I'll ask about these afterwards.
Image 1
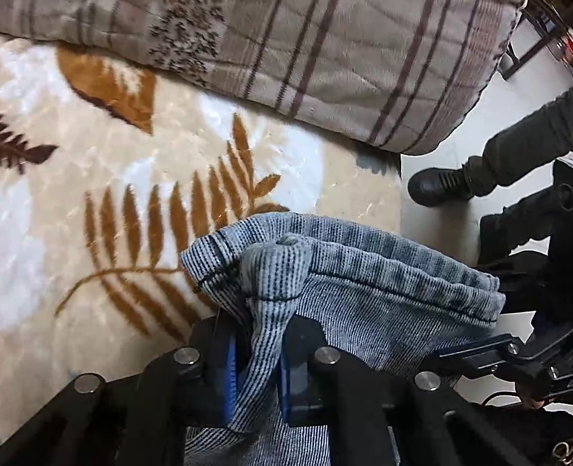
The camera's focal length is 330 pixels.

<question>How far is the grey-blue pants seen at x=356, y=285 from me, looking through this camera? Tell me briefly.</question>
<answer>Depth: 13.4 cm.</answer>
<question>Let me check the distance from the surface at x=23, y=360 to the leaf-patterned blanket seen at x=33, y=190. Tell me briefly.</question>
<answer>Somewhere around 12.3 cm.</answer>
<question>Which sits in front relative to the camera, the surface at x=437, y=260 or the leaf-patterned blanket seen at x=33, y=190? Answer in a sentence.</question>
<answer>The closer one is the surface at x=437, y=260.</answer>
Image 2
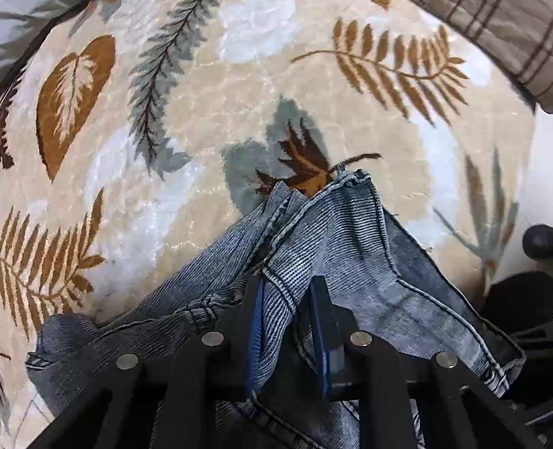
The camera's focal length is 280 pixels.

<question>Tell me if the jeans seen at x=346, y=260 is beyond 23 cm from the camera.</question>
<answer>no</answer>
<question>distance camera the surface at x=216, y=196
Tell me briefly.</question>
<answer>19.2 cm or so.</answer>
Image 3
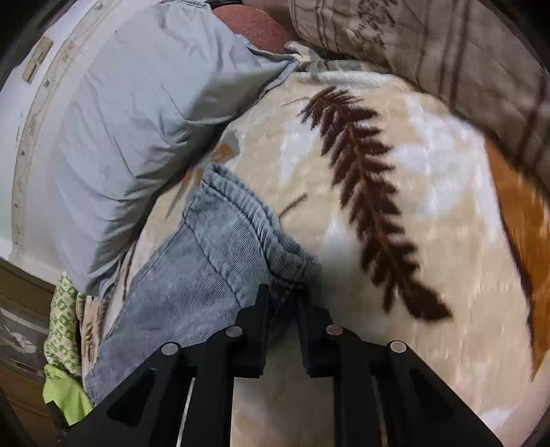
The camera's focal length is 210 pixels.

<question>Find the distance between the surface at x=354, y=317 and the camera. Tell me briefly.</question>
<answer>Estimated at 9.6 cm.</answer>
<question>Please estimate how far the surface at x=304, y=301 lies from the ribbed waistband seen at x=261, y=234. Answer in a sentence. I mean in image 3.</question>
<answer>It comes to 5.4 cm.</answer>
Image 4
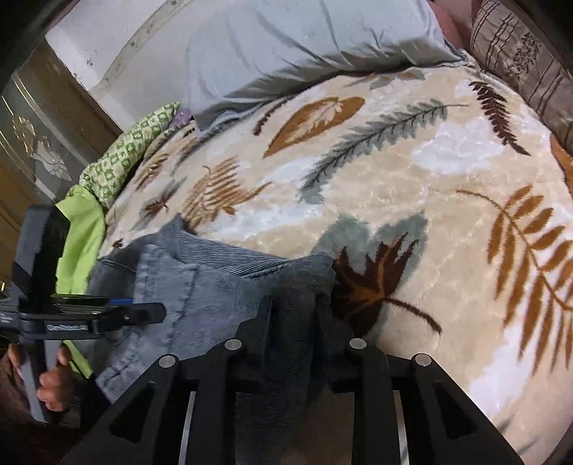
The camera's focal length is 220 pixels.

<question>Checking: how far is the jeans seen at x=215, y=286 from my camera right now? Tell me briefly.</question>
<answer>Roughly 16.1 cm from the viewpoint.</answer>
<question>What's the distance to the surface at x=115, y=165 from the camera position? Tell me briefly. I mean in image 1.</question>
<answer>Roughly 20.7 cm from the viewpoint.</answer>
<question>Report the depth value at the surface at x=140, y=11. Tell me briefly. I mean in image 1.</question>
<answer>19.7 cm, roughly.</answer>
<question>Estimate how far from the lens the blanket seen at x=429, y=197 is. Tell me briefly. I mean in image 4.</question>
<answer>Around 14.5 cm.</answer>
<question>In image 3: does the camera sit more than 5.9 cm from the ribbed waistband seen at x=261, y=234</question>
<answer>yes</answer>
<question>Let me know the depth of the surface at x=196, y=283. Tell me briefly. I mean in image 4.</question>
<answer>About 16.8 cm.</answer>
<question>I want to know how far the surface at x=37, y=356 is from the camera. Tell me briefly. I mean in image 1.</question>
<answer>Close to 16.0 cm.</answer>
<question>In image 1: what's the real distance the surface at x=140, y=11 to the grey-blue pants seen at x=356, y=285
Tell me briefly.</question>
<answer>Estimated: 25.1 cm.</answer>
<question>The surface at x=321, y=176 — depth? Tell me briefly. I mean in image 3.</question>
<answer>Roughly 13.9 cm from the viewpoint.</answer>
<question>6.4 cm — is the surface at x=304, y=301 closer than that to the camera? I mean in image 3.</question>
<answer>no</answer>
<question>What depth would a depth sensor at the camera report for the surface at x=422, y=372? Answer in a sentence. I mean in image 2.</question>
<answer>It's roughly 6.4 cm from the lens.</answer>
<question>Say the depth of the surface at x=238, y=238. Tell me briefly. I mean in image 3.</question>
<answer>Looks like 14.6 cm.</answer>
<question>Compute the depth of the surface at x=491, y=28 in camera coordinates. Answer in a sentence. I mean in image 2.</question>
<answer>That's 19.2 cm.</answer>
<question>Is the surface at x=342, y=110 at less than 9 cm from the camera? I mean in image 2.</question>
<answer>no</answer>
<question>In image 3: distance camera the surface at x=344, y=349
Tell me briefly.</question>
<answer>6.5 cm from the camera.</answer>
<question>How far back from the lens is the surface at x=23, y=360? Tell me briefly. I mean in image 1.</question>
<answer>Close to 15.5 cm.</answer>
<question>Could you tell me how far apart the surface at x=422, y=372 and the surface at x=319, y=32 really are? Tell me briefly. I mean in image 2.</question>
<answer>About 27.3 cm apart.</answer>
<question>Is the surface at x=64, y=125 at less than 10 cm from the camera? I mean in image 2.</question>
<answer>no</answer>
